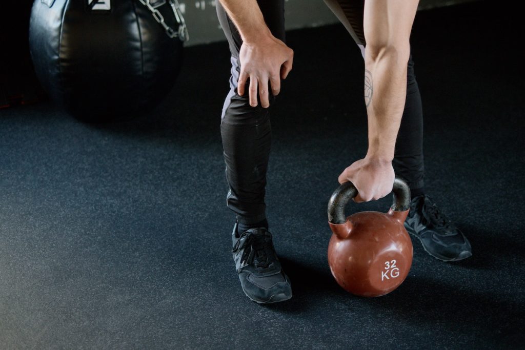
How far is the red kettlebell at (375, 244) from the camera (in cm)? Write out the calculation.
Edges: (351, 182), (352, 294)
Real size ~ 25.8 cm
Apparent size = sqrt((352 - 351)**2 + (294 - 182)**2) = 112 px
Focal length ~ 560 px
Depth = focal length * real size / apparent size = 560 * 25.8 / 112 = 129.0 cm
